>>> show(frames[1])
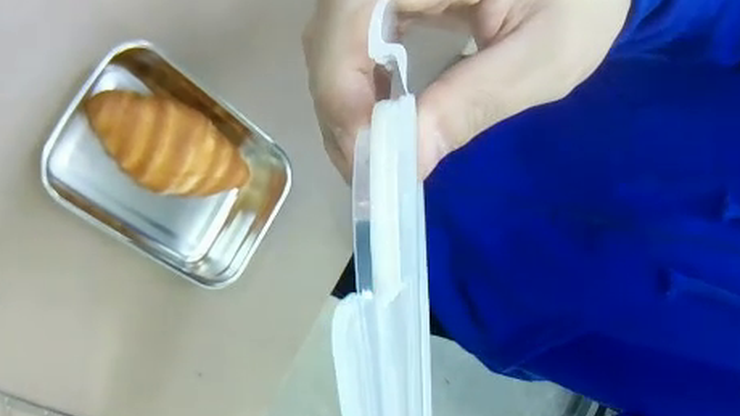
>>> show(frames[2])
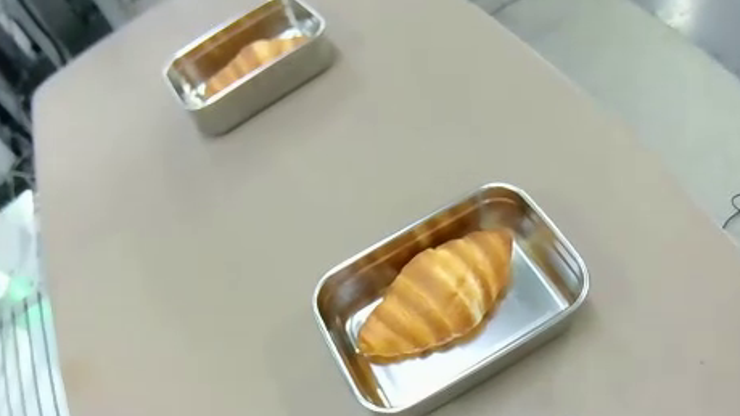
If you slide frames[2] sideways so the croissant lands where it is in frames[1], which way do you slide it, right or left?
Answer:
Left.
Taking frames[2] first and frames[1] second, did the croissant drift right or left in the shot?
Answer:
Left.
